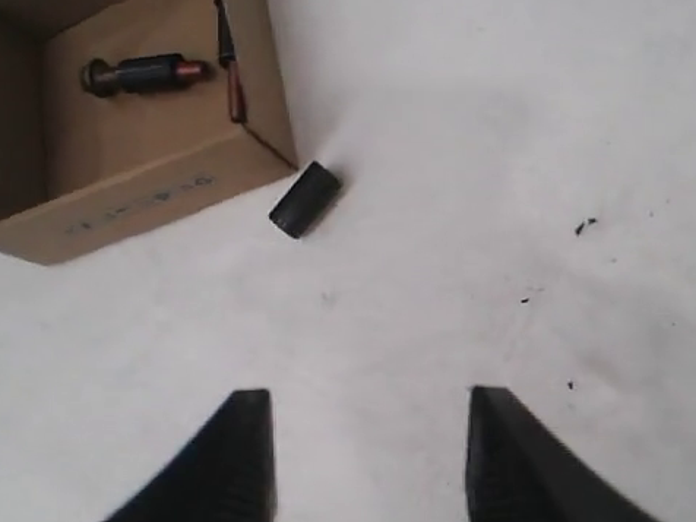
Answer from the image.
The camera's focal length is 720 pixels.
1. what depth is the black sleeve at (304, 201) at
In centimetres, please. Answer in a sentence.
From the lens, the black sleeve at (304, 201) is about 31.2 centimetres away.
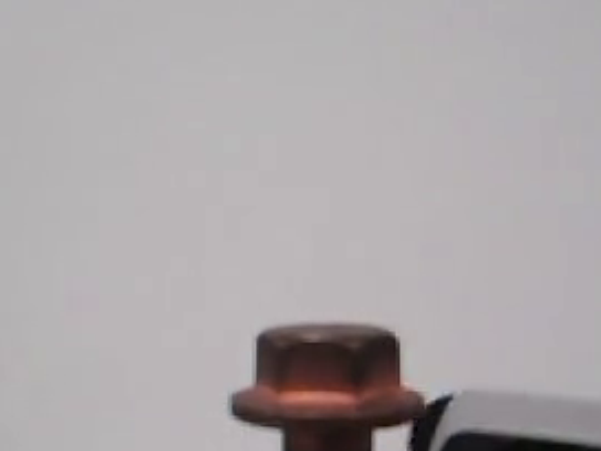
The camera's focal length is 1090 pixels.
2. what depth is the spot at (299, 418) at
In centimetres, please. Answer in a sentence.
From the lens, the spot at (299, 418) is about 10.4 centimetres away.
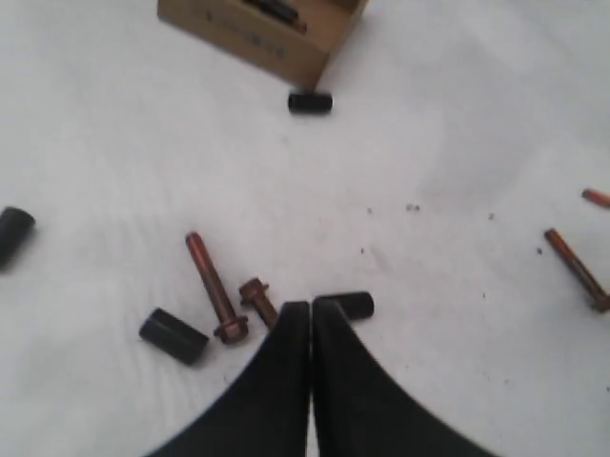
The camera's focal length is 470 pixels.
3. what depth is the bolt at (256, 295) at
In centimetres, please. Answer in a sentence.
From the lens, the bolt at (256, 295) is about 27.3 centimetres away.
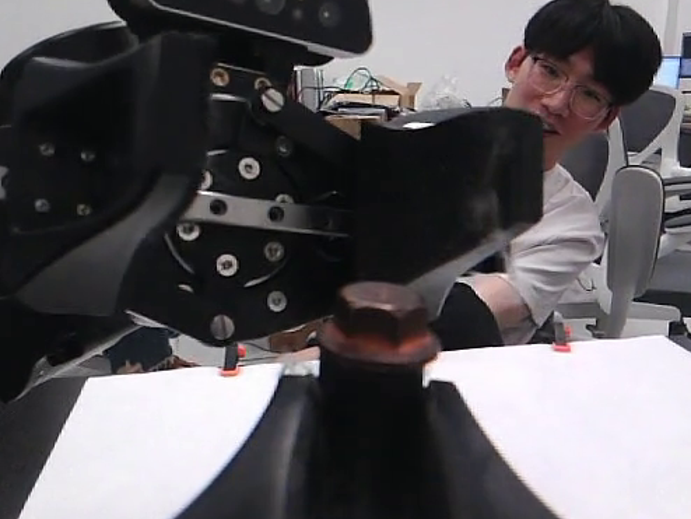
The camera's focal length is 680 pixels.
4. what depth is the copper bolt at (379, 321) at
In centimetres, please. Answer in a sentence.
From the lens, the copper bolt at (379, 321) is about 10.3 centimetres away.
